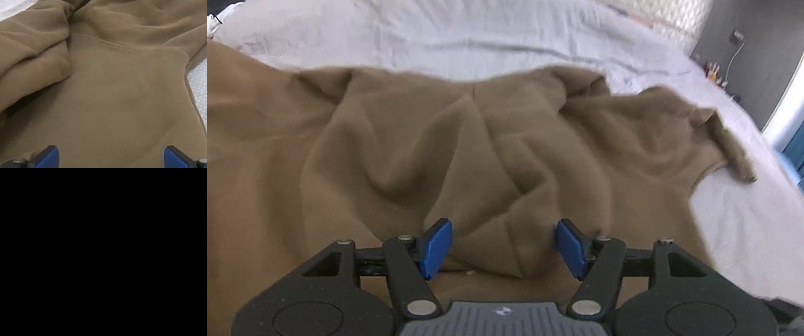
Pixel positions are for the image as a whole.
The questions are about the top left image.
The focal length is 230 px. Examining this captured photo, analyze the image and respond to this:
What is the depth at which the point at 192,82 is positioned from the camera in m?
0.242

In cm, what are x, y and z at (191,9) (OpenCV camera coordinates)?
(14.2, -12.3, 34.3)

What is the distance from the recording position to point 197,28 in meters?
0.302

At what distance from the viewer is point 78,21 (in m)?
0.378

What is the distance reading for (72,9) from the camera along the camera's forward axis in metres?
0.378

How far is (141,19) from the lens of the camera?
1.119 feet

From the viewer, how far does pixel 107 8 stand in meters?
0.356

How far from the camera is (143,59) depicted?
0.887 feet

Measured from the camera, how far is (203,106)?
0.700ft

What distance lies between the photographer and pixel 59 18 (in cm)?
34.4
